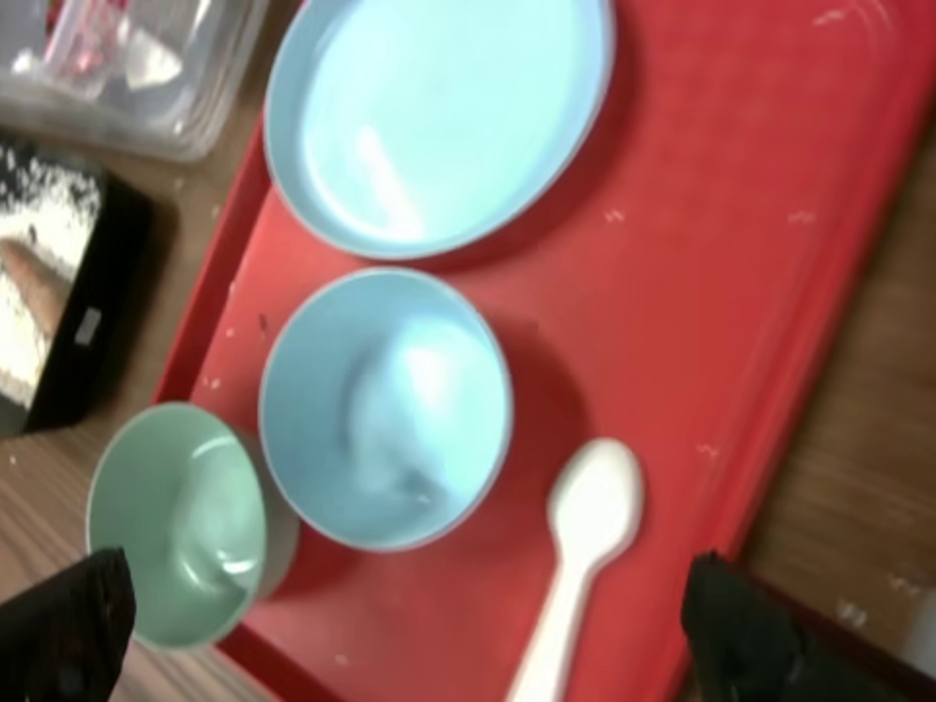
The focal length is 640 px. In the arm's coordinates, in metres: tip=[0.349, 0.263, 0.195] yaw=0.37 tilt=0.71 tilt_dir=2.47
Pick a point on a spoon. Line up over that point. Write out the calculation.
Spoon: at (582, 546)
Going straight down, the gripper lands at: (587, 501)
Error right in the picture ≈ -0.003 m
Error up in the picture ≈ -0.019 m
Picture right, in the arm's axes = (cos(yaw), sin(yaw)) = (cos(0.37), sin(0.37)) = (0.932, 0.362)
Picture up, in the arm's axes = (-sin(yaw), cos(yaw)) = (-0.362, 0.932)
Move = error right * picture right + error up * picture up = -0.003 * (0.932, 0.362) + (-0.019) * (-0.362, 0.932) = (0.004, -0.019) m
New position = tip + move = (0.349, 0.263) + (0.004, -0.019) = (0.353, 0.244) m
Length of the move = sqrt(0.004^2 + (-0.019)^2) = 0.019 m
Lined up before moving (within 0.02 m)? 0.019 < 0.02, so yes
